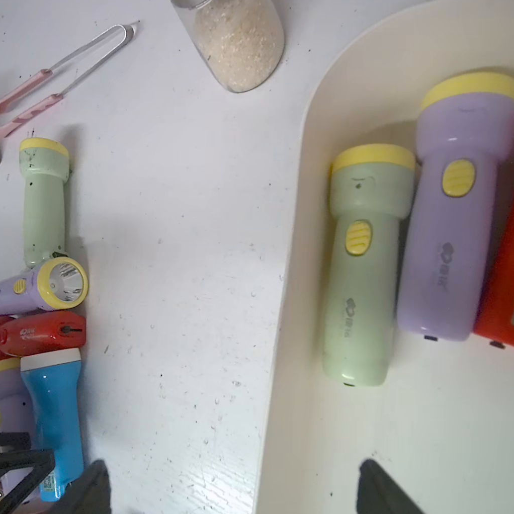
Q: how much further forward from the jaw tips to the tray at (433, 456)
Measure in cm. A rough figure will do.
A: It's 7 centimetres.
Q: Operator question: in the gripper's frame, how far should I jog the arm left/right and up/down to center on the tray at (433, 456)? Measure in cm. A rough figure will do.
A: Go 11 centimetres to the right and 7 centimetres down.
